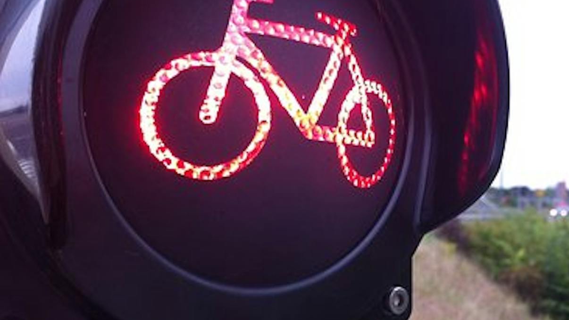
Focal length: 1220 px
Q1. Along the viewing direction, how far away is the circular lens?
A1. 339 mm

Q2. What's the as-the-crow-flies distance from the red led light located at (277, 86) to the circular lens located at (244, 103)?
A2. 13 mm

Q3. depth from camera for the surface at (200, 12)
A3. 335 mm

Q4. camera to the surface at (433, 89) distance pls
A4. 397 mm

Q5. What is the depth value of the red led light located at (277, 86)?
A5. 347 mm

